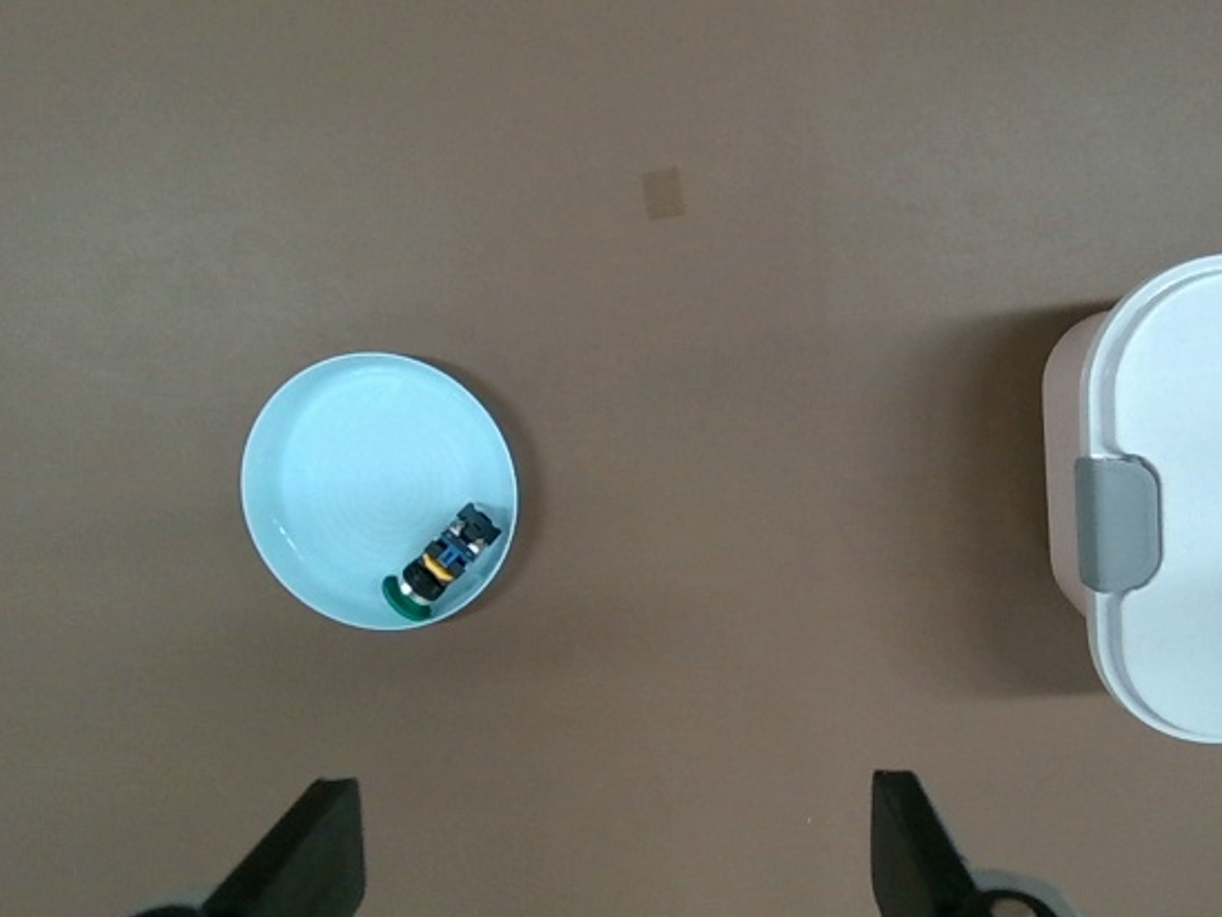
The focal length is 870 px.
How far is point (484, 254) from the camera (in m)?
0.554
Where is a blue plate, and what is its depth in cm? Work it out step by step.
Location: (370, 448)
Edge pixels: (379, 355), (379, 628)
Size in pixels = 628 − 355 = 273 px
Real size ≈ 18.2 cm
Depth = focal length × real size ÷ size in pixels = 870 × 18.2 ÷ 273 = 58.0 cm
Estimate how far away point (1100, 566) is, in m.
0.414
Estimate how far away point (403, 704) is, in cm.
60.4
